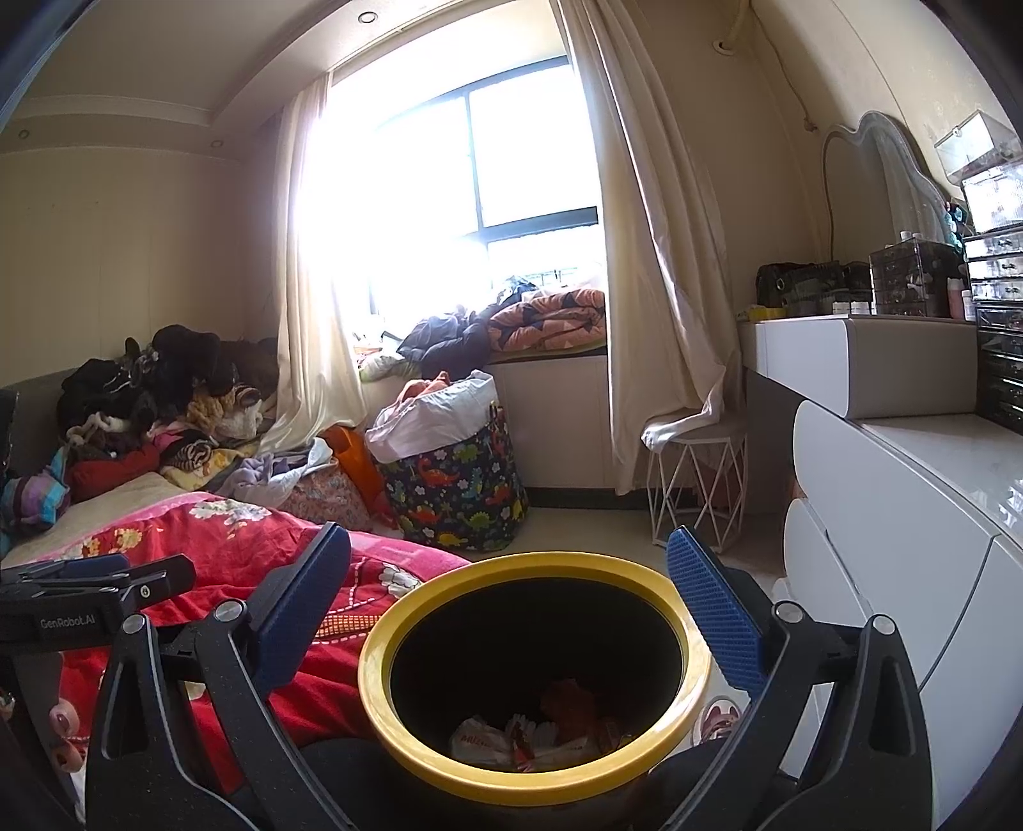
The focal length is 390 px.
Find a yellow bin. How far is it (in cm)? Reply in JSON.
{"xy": [481, 638], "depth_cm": 36.6}
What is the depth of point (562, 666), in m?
0.379
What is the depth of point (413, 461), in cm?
129.6
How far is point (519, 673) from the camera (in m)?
0.383
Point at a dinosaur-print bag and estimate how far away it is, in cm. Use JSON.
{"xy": [460, 495], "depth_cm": 131.0}
